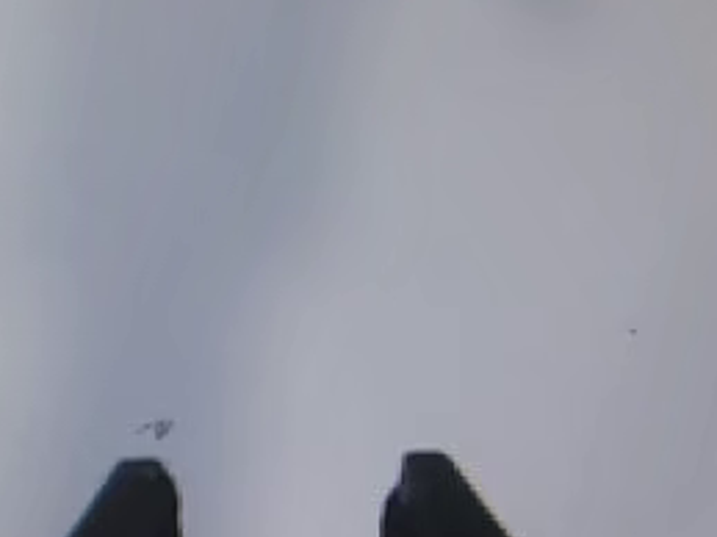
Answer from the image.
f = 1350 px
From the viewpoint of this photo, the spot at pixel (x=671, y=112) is 34.7 cm away.
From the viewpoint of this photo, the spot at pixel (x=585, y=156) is 34.7 cm away.
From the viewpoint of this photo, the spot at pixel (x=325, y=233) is 34.4 cm away.
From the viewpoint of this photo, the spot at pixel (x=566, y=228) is 34.8 cm away.
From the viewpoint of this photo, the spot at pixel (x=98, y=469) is 34.5 cm away.
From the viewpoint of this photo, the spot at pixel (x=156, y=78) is 33.7 cm away.
